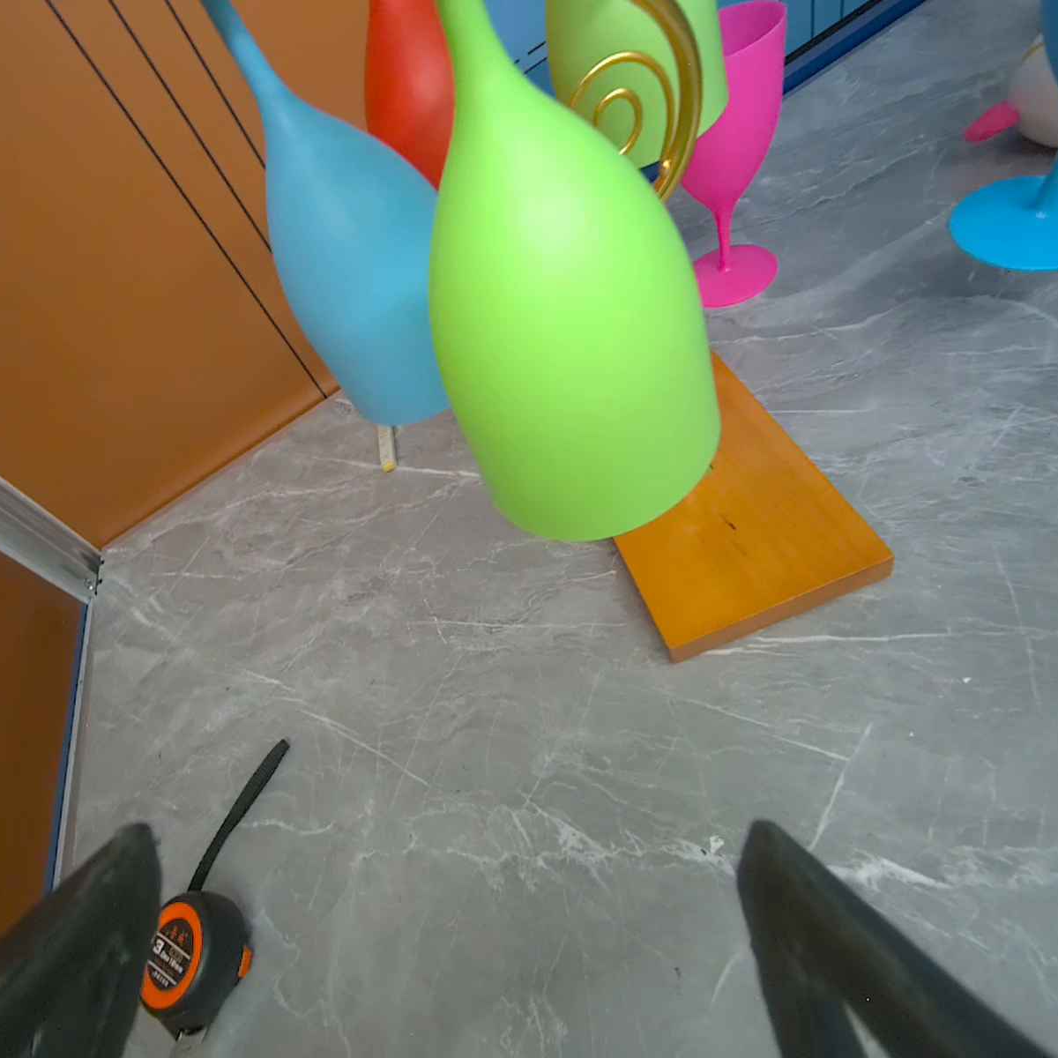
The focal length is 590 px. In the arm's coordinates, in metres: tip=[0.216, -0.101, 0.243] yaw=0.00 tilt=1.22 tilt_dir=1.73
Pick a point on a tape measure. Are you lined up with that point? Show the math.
Tape measure: pixel (192, 953)
Spot straight below the gripper: (654, 995)
Offset right in the image ≈ -0.233 m
Offset up in the image ≈ 0.023 m
Image right, in the arm's axes = (cos(yaw), sin(yaw)) = (cos(0.00), sin(0.00)) = (1.000, 0.000)
Image up, in the arm's axes = (-sin(yaw), cos(yaw)) = (0.000, 1.000)
Move = offset right × image right + offset up × image up = -0.233 × (1.000, 0.000) + 0.023 × (0.000, 1.000) = (-0.233, 0.023) m
Goal = tip + move = (0.216, -0.101) + (-0.233, 0.023) = (-0.017, -0.078) m
Length of the move = √((-0.233)² + 0.023²) = 0.234 m
Lined up (within 0.02 m)? 0.234 ≥ 0.02, so no
